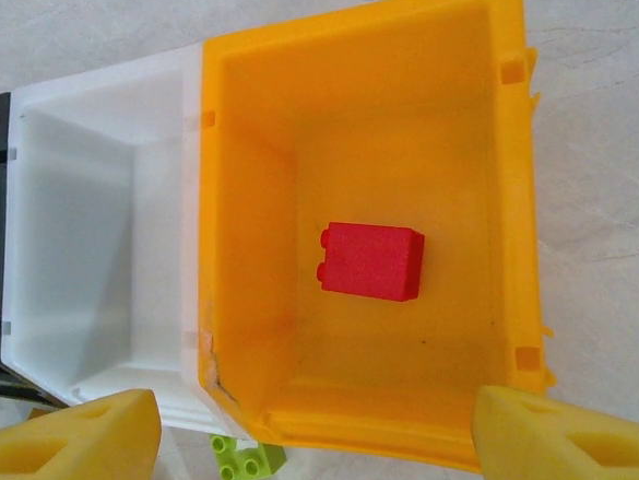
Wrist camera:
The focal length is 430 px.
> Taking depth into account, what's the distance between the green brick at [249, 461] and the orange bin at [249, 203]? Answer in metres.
0.135 metres
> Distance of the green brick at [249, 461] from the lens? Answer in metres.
0.220 metres
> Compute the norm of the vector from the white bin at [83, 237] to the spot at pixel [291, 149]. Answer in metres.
0.133 metres
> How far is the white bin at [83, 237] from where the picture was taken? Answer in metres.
0.247 metres
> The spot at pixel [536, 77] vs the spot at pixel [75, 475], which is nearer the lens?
the spot at pixel [75, 475]
